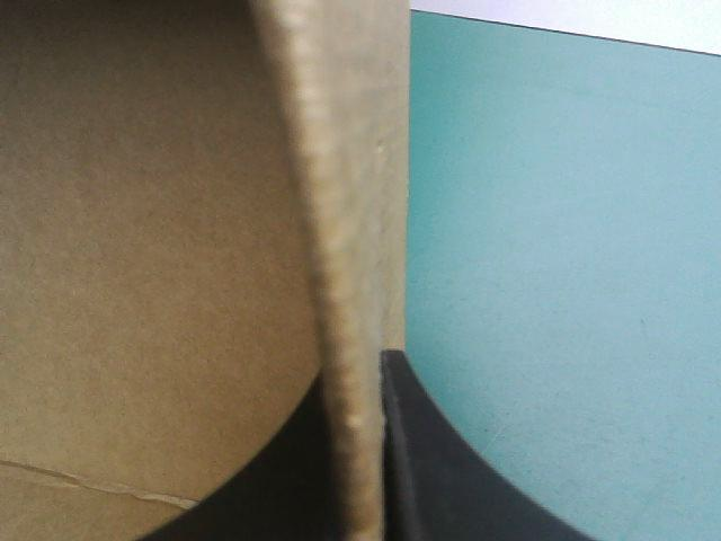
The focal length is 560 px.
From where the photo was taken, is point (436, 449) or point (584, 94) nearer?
point (436, 449)

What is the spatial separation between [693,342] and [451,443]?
0.32 meters

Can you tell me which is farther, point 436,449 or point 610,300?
point 610,300

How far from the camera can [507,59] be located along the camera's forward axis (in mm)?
448

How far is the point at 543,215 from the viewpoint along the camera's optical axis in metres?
0.39

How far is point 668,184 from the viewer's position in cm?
38.1

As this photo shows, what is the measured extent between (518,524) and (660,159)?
0.39m

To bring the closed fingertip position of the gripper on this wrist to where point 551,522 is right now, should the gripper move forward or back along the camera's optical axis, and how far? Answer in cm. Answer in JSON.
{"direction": "back", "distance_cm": 5.9}

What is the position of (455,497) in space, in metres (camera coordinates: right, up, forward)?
(0.012, -0.031, 0.069)

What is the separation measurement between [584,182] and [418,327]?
156 mm

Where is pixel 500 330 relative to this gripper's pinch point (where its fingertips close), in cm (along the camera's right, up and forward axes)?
(9.1, -2.4, 24.2)

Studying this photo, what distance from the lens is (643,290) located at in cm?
35.7

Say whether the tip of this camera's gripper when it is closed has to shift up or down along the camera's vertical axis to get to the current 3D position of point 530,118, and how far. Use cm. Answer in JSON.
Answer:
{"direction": "up", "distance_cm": 12.7}

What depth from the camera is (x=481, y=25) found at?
46.5cm

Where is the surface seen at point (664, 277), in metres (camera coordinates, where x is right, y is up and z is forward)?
(0.194, -0.021, 0.357)

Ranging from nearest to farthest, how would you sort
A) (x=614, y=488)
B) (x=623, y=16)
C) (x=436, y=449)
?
(x=436, y=449)
(x=614, y=488)
(x=623, y=16)

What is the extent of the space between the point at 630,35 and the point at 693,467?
310 mm

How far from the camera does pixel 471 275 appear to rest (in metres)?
0.38

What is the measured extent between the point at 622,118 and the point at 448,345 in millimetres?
209

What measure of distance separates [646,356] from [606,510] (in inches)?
3.62

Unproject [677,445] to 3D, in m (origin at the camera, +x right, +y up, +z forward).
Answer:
(0.181, -0.114, 0.319)

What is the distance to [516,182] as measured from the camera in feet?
1.33

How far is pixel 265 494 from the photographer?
6.8 centimetres

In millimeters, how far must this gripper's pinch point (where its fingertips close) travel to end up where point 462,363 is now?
252

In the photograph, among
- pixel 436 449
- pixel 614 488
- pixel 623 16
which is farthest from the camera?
pixel 623 16

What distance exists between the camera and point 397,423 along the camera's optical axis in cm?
8.9
